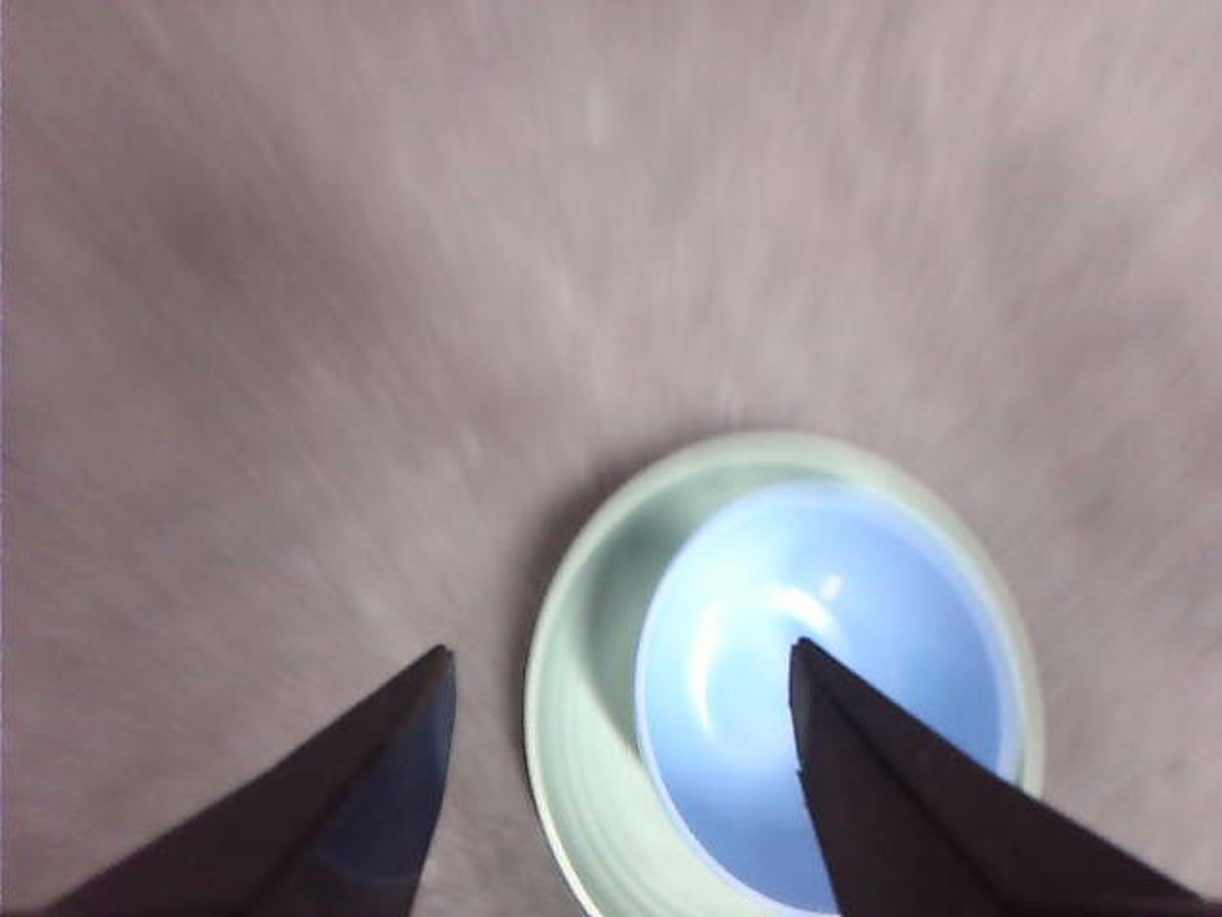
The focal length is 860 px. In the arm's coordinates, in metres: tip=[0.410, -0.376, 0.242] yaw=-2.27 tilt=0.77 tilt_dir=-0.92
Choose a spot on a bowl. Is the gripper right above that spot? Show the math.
Bowl: pixel (736, 679)
Spot straight below the gripper: (506, 760)
Error right in the picture: about 0.090 m
Error up in the picture: about 0.031 m
Picture right, in the arm's axes = (cos(yaw), sin(yaw)) = (cos(-2.27), sin(-2.27)) = (-0.644, -0.765)
Picture up, in the arm's axes = (-sin(yaw), cos(yaw)) = (0.765, -0.644)
Move = error right * picture right + error up * picture up = 0.090 * (-0.644, -0.765) + 0.031 * (0.765, -0.644) = (-0.034, -0.089) m
Goal = tip + move = (0.410, -0.376) + (-0.034, -0.089) = (0.376, -0.465) m
Distance to move = sqrt((-0.034)^2 + (-0.089)^2) = 0.095 m
Lined up (within 0.02 m)? 0.095 >= 0.02, so no
